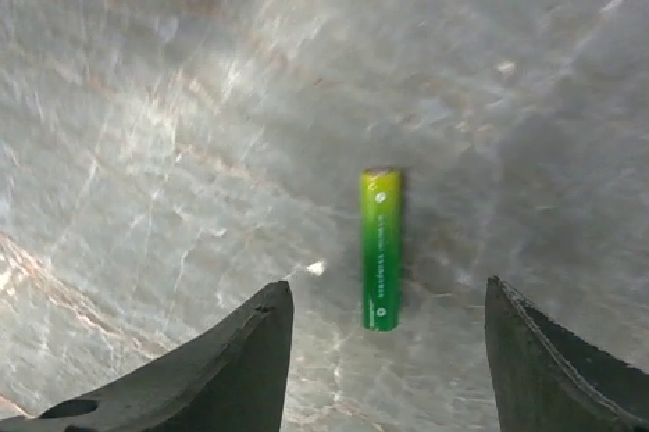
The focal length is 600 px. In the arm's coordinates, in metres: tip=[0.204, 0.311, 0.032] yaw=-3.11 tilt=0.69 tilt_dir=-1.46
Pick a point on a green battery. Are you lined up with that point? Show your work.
Green battery: pixel (381, 179)
Going straight down, the gripper lands at: (391, 276)
Offset right in the image ≈ -0.002 m
Offset up in the image ≈ 0.027 m
Image right, in the arm's axes = (cos(yaw), sin(yaw)) = (cos(-3.11), sin(-3.11)) = (-1.000, -0.032)
Image up, in the arm's axes = (-sin(yaw), cos(yaw)) = (0.032, -1.000)
Move = offset right × image right + offset up × image up = -0.002 × (-1.000, -0.032) + 0.027 × (0.032, -1.000) = (0.003, -0.027) m
New position = tip + move = (0.204, 0.311) + (0.003, -0.027) = (0.207, 0.284) m
Length of the move = √(0.003² + (-0.027)²) = 0.027 m
Lined up (within 0.02 m)? 0.027 ≥ 0.02, so no
